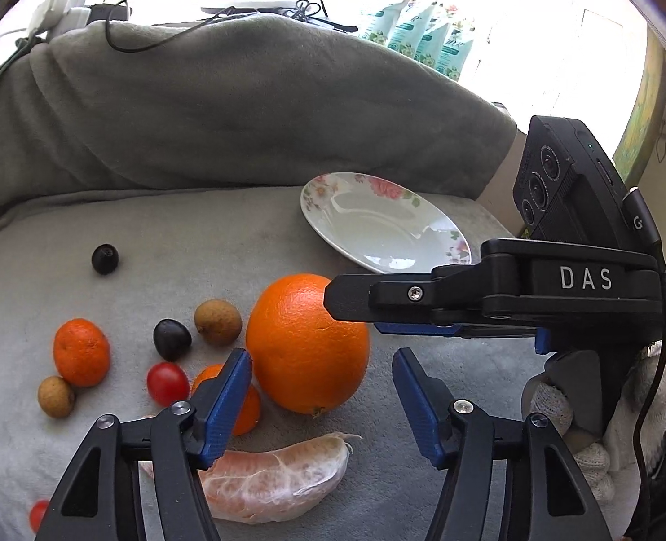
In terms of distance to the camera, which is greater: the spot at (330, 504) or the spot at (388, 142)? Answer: the spot at (388, 142)
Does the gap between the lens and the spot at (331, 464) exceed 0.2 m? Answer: no
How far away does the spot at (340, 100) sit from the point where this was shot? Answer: 0.259 m
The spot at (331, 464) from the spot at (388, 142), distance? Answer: 0.351 m
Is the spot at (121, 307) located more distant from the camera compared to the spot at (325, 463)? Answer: yes
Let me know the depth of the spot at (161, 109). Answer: 0.185 m
